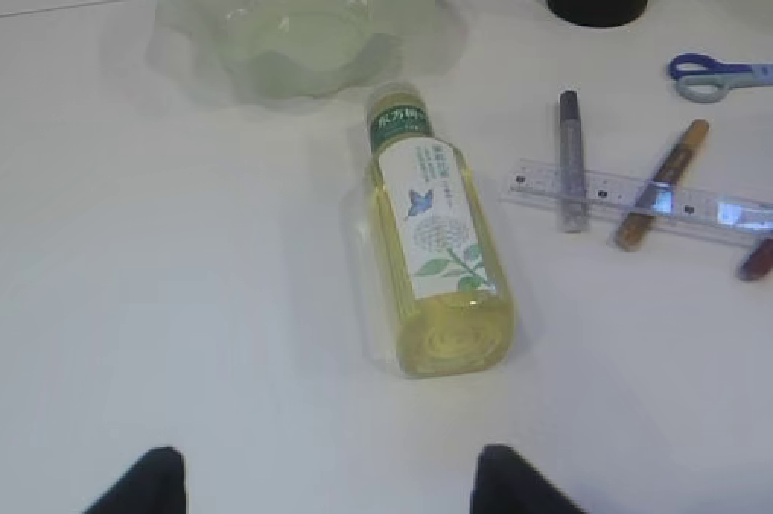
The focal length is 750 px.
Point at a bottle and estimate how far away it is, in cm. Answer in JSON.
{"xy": [440, 263], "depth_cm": 38.3}
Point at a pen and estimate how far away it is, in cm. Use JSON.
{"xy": [572, 131], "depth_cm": 51.3}
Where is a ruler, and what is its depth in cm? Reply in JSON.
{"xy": [703, 215], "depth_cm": 45.8}
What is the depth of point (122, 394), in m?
0.42
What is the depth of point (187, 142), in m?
0.55
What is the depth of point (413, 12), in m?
0.60
